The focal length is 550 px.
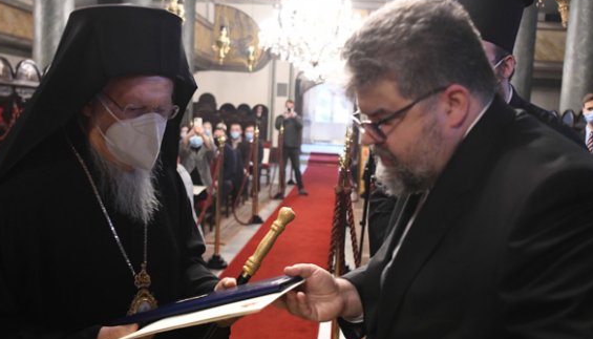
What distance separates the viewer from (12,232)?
5.58ft

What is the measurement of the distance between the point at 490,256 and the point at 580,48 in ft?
24.4

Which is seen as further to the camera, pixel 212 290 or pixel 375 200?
pixel 375 200

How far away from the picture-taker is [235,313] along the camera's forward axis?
4.22 ft

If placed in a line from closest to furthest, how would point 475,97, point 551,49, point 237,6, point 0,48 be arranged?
point 475,97, point 0,48, point 551,49, point 237,6

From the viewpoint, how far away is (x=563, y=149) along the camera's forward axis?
113 centimetres

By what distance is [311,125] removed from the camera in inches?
1097

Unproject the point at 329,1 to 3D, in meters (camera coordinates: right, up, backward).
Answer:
(0.57, 2.96, -9.70)

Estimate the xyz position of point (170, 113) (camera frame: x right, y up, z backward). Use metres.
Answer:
(-0.48, 0.21, -2.10)

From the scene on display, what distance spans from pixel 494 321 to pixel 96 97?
4.87ft

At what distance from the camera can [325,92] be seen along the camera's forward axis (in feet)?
93.1

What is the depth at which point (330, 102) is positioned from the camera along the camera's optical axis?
28.4m

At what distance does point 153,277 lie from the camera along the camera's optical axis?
2.04m

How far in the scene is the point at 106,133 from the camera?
191 centimetres

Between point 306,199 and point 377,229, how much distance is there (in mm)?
9355

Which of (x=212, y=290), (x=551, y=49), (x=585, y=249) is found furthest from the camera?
(x=551, y=49)

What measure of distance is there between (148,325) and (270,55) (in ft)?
65.0

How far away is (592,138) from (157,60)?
15.0 ft

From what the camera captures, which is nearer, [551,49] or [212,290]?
[212,290]

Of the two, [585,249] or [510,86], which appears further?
[510,86]

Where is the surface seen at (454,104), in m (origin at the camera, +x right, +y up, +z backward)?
(0.37, 0.15, -1.28)

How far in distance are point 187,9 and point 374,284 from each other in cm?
1342

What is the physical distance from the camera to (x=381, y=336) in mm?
1322
